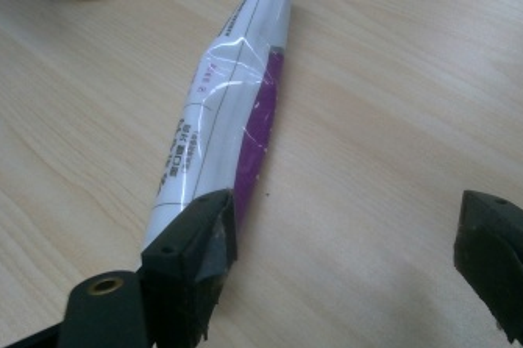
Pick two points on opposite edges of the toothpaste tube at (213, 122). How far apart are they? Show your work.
Physical span ~ 3.7 cm
Endpoints: (183, 113), (268, 140)
Span in pixels = sqrt((268 - 183)**2 + (140 - 113)**2) = 89 px
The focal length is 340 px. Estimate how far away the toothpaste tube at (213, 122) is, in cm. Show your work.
Distance = focal length * physical span / span in pixels = 340 * 3.7 / 89 = 14.1 cm
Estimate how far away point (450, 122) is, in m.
0.167
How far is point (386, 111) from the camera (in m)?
0.170
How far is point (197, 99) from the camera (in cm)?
13.7
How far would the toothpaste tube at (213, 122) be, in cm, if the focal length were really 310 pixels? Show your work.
Distance = focal length * physical span / span in pixels = 310 * 3.7 / 89 = 12.9 cm
